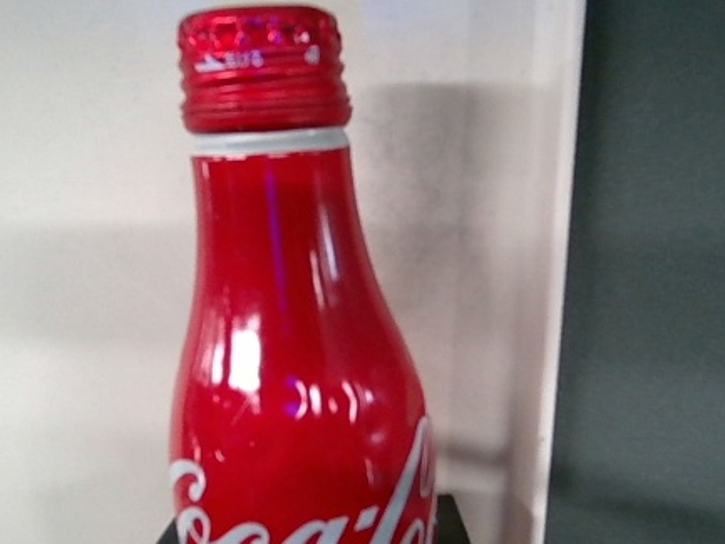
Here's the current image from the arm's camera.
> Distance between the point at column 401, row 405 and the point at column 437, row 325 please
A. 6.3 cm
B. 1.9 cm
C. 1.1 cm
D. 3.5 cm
A.
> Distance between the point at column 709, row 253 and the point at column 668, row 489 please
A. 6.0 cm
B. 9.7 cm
A.
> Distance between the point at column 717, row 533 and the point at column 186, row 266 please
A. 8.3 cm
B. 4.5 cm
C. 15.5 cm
C.
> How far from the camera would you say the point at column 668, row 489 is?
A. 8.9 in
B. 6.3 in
B.
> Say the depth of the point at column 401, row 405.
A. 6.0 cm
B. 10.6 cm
B.
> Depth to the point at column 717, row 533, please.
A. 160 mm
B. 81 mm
A.
